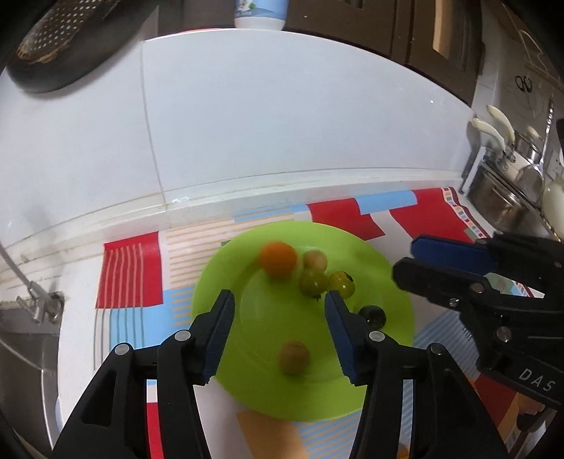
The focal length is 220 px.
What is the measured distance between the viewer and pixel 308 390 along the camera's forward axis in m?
0.14

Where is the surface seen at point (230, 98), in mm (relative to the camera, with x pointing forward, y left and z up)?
(188, 51, 148)

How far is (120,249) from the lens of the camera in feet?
0.73

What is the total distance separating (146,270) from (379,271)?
268 millimetres

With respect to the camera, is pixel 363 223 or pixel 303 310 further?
pixel 363 223

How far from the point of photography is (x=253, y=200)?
0.28 metres

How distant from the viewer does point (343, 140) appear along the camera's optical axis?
0.888ft

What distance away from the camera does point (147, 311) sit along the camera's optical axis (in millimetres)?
186

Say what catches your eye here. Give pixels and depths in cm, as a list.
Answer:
- green plate (395, 318): 18.5 cm
- patterned mat (129, 268): 21.1 cm

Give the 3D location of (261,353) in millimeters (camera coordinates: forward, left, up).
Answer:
(167, 15, -98)

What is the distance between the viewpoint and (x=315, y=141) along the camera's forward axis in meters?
0.26

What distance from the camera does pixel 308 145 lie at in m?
0.26

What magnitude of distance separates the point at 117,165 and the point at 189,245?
0.433 feet

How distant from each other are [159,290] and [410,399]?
0.925 ft

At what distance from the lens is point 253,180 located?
27.0 cm

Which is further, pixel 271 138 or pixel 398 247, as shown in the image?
pixel 398 247

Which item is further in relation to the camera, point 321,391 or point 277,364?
point 277,364

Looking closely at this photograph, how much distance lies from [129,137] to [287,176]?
0.676ft
